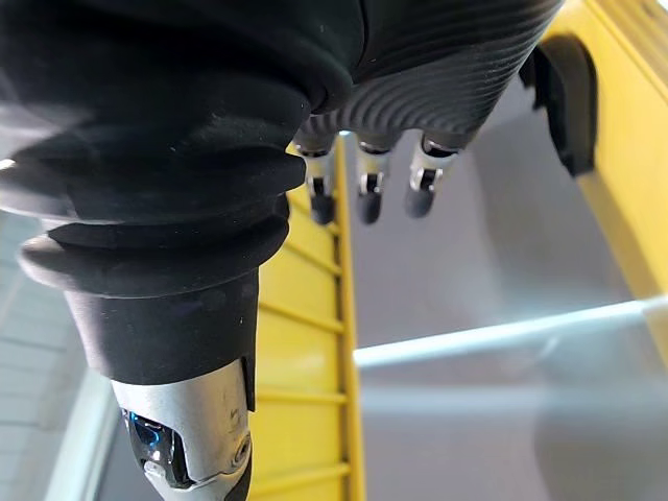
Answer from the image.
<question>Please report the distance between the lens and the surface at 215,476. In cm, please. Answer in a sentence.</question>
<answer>The photo places the surface at 215,476 at a depth of 9.4 centimeters.</answer>
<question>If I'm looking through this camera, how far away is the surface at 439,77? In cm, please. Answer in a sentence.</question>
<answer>From the viewpoint of this photo, the surface at 439,77 is 8.8 centimeters away.</answer>
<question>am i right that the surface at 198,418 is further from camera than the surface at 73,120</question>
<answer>Yes.</answer>
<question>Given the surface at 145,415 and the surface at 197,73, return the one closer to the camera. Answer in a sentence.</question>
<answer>Comparing the surface at 145,415 and the surface at 197,73, the smaller distance from the camera belongs to the surface at 197,73.</answer>
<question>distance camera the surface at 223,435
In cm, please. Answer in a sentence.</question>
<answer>The surface at 223,435 has a depth from the camera of 9.5 centimeters.</answer>
